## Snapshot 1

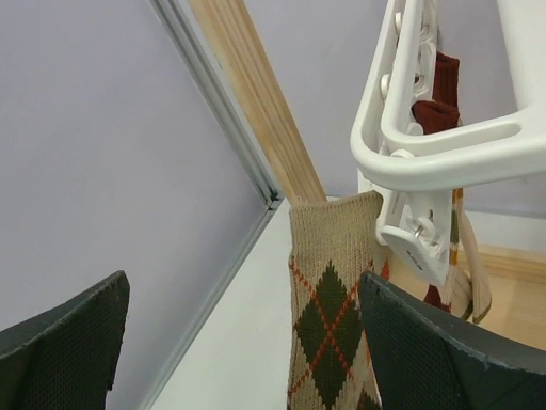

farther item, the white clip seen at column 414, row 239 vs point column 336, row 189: point column 336, row 189
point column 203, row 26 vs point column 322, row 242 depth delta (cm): 17.4
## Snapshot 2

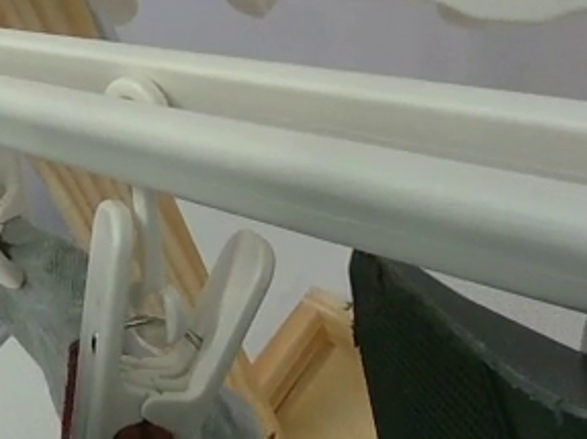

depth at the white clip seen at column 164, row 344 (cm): 14.8
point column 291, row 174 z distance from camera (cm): 10.0
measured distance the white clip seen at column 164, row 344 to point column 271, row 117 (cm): 5.5
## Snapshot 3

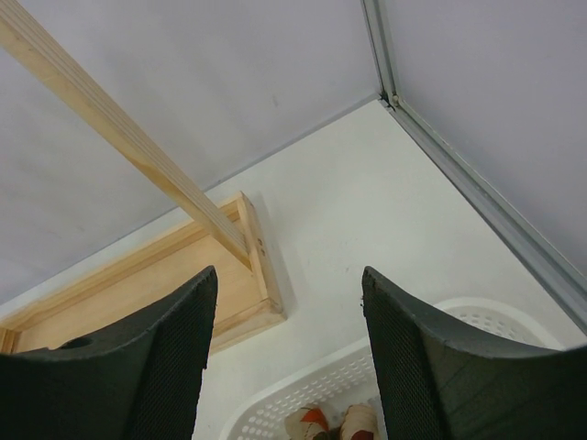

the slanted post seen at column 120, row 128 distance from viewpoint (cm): 34.7
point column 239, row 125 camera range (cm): 69.7
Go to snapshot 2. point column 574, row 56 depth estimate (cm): 47.4
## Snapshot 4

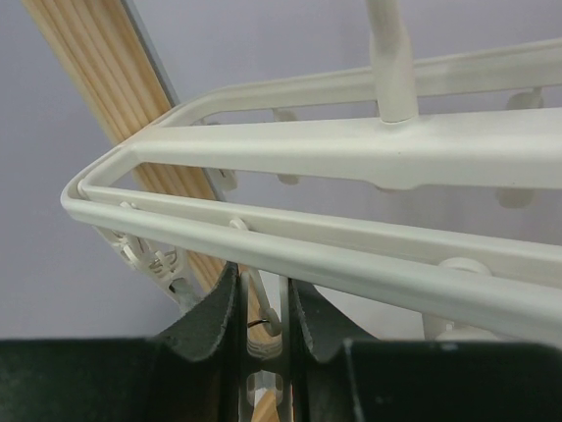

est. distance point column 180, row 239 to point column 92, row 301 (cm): 56.2
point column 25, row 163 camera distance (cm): 49.6
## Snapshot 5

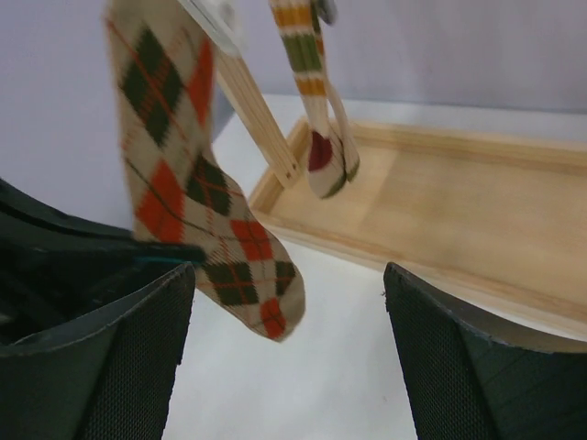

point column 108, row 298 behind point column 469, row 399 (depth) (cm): 12.3
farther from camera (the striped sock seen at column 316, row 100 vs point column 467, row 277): point column 467, row 277
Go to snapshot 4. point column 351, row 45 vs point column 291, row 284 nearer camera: point column 291, row 284
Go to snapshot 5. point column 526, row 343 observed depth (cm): 6.8
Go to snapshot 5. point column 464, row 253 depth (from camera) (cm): 48.5
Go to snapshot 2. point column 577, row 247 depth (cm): 8.5
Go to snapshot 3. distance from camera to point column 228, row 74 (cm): 62.1
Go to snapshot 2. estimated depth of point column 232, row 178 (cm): 10.6
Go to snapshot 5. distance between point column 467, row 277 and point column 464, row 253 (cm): 7.2
